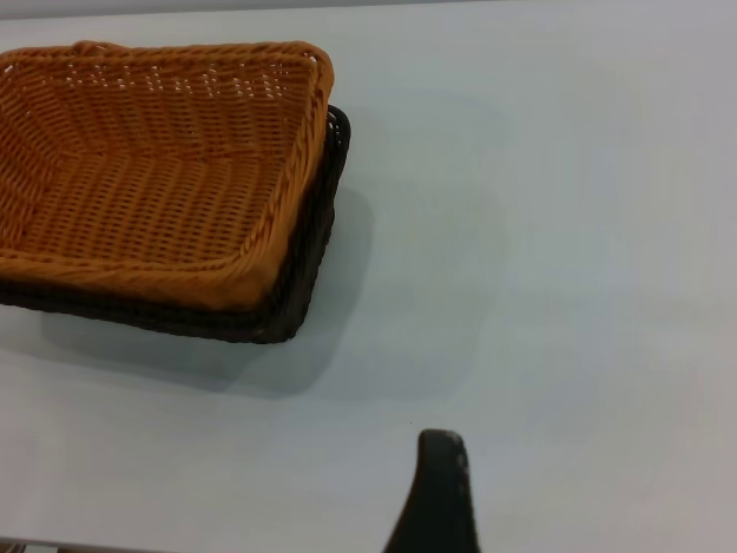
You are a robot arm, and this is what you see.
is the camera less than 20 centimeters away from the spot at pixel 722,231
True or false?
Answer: false
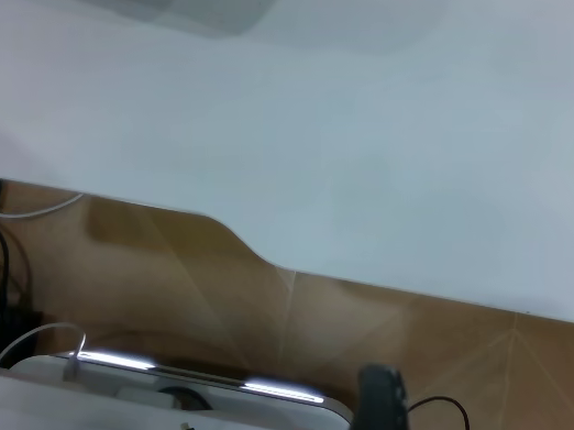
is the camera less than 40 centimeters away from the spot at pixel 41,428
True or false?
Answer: false
